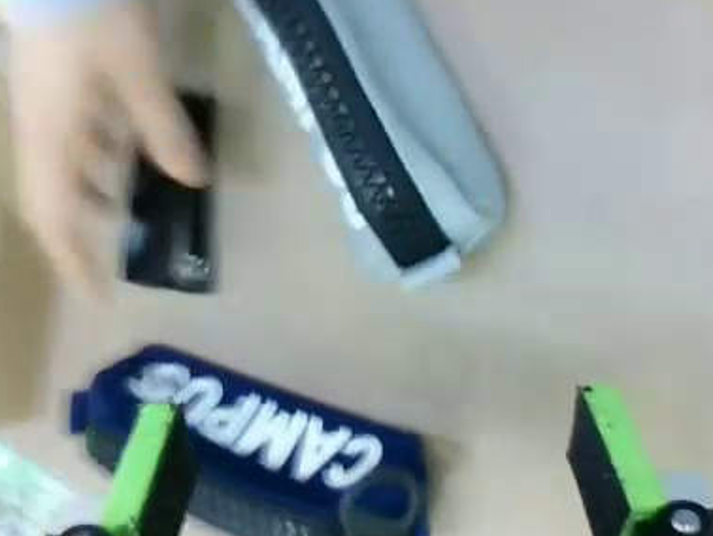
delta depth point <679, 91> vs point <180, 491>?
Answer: 185 mm.
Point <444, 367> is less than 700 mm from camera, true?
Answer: Yes.
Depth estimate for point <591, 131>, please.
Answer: 330 mm.
